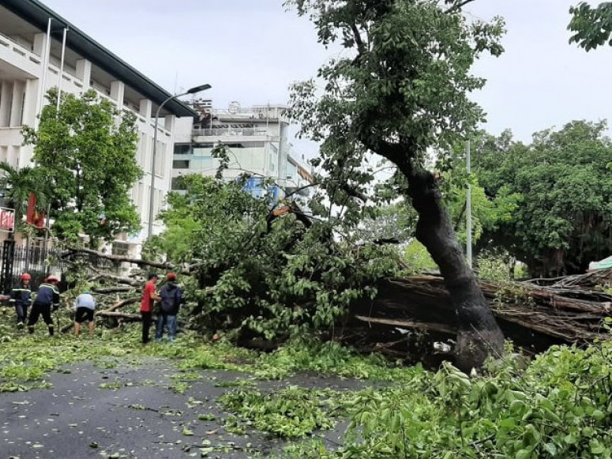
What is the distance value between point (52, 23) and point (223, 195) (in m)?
25.5

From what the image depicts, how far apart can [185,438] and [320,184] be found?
6.93m

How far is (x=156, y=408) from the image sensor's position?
680 cm

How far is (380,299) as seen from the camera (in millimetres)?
11206

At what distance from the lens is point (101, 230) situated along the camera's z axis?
24.9 m

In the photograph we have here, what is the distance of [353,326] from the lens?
452 inches

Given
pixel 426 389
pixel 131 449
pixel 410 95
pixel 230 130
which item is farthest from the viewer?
pixel 230 130

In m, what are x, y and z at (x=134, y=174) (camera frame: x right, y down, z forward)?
(-7.73, -2.49, 25.07)

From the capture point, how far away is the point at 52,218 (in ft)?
81.1

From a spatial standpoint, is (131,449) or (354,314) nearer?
(131,449)

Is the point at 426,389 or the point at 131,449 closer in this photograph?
the point at 426,389

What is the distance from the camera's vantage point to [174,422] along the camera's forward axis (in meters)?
6.16

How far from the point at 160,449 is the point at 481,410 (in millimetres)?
3386

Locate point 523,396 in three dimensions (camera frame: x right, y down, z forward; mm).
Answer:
(1033, 790, 2646)

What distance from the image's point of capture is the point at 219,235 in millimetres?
12522

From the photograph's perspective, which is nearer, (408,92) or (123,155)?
(408,92)

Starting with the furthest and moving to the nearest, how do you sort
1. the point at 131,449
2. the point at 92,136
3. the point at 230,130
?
the point at 230,130, the point at 92,136, the point at 131,449

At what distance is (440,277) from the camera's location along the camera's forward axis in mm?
10859

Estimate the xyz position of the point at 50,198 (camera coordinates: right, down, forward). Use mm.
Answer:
(-10591, -1275, 22992)

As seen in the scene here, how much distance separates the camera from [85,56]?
36155 millimetres

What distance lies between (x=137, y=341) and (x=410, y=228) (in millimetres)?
6677

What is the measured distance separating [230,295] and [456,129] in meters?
5.81

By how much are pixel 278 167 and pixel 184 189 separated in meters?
24.7
